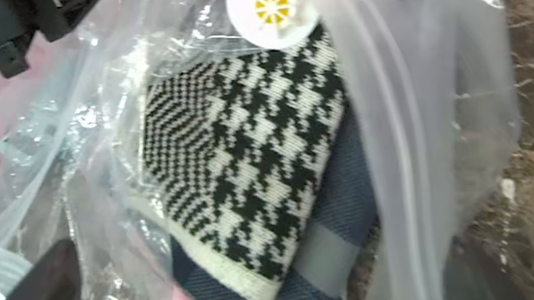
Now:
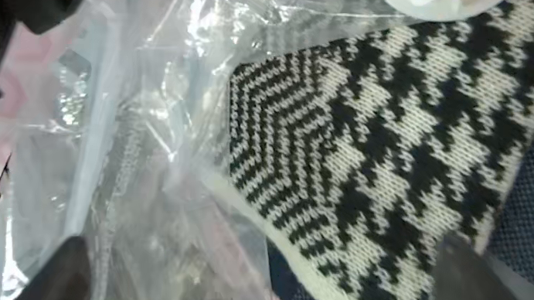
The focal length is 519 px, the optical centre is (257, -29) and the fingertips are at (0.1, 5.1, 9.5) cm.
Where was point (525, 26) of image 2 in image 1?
[324, 61]
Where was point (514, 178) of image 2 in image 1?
[324, 162]
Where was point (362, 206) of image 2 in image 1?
[229, 190]
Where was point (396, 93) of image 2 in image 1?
[252, 112]
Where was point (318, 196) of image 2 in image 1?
[202, 189]
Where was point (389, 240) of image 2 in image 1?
[245, 210]
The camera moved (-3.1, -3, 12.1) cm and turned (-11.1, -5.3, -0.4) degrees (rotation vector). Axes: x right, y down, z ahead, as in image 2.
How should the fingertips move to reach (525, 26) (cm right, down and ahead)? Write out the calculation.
In image 1: (324, 61)
Lens distortion: small
Corrected for the turn = (324, 61) rotated by (11.1, 5.3, 0.4) degrees = (372, -39)
Disparity in x = 372 − 525 = -153 px
Pixels from centre = 372 − 257 = 115 px
Depth = (focal length × move right − pixels from centre × move ahead) / disparity = (519 × (-3.1) − 115 × 12.1) / (-153) = (-1608.9 − 1391.5) / (-153) = -3000.4 / (-153) = 19.6 cm
Right of the camera ≈ 10.1 cm
Down from the camera ≈ 1.9 cm
Offset = (right, down, depth) − fingertips = (10.1, 1.9, 19.6) − (0.1, 5.1, 9.5) = (10.0, -3.2, 10.1) cm
Between the fingers? no
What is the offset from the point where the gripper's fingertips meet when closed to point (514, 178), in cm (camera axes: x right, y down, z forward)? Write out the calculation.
In image 1: (324, 162)
Lens distortion: small
Corrected for the turn = (324, 162) rotated by (11.1, 5.3, 0.4) degrees = (368, 57)
Disparity in x = 368 − 514 = -146 px
Pixels from centre = 368 − 257 = 111 px
Depth = (focal length × move right − pixels from centre × move ahead) / disparity = (519 × (-3.1) − 111 × 12.1) / (-146) = (-1608.9 − 1343.1) / (-146) = -2952 / (-146) = 20.2 cm
Right of the camera ≈ 10.0 cm
Down from the camera ≈ 7.5 cm
Offset = (right, down, depth) − fingertips = (10.0, 7.5, 20.2) − (0.1, 5.1, 9.5) = (9.9, 2.4, 10.7) cm
Between the fingers? no
